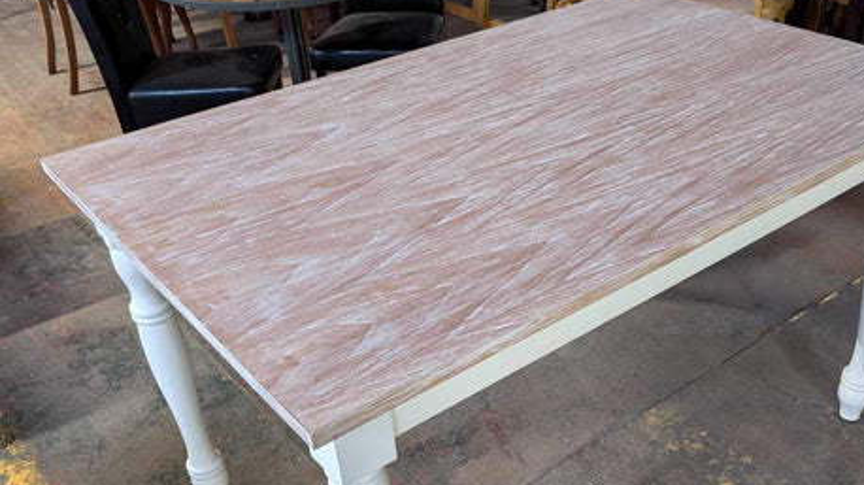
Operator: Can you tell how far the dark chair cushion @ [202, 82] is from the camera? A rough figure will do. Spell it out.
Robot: twelve feet
